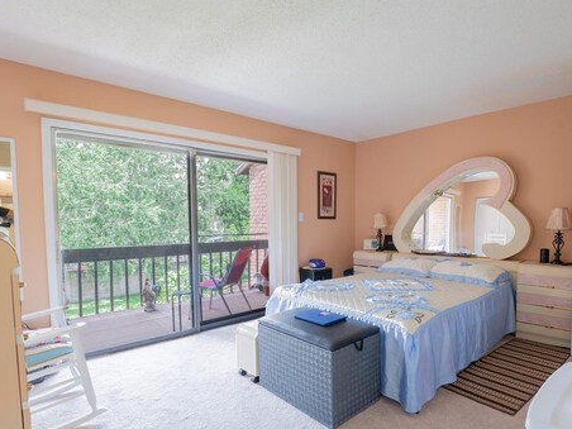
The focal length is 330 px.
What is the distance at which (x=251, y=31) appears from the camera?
2255 millimetres

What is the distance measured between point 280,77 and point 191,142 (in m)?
1.27

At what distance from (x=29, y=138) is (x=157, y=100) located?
1.08 metres

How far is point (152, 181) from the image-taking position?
4034mm

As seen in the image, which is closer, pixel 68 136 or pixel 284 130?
pixel 68 136

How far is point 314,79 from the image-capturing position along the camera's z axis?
296 centimetres

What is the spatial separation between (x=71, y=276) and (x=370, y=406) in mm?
3640

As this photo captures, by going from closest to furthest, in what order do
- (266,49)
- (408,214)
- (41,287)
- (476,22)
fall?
1. (476,22)
2. (266,49)
3. (41,287)
4. (408,214)

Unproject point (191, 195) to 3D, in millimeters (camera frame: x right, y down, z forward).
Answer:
(-977, -190, 3785)

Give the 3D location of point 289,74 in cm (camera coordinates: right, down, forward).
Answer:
(5, -116, 288)

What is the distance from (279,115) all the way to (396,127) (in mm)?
1579

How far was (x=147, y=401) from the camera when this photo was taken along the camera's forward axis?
2.37 m

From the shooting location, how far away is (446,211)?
16.8 ft

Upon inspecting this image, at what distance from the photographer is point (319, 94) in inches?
130

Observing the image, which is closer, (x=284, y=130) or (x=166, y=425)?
(x=166, y=425)

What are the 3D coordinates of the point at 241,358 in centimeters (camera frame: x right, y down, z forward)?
(-34, 114, 264)

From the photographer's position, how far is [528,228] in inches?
126

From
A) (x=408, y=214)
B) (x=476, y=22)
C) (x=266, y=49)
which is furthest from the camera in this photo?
(x=408, y=214)

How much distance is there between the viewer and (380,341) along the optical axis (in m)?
2.14

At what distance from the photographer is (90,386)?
2239mm

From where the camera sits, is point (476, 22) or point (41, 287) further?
point (41, 287)

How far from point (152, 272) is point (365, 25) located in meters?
3.71

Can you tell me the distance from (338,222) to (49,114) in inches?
137
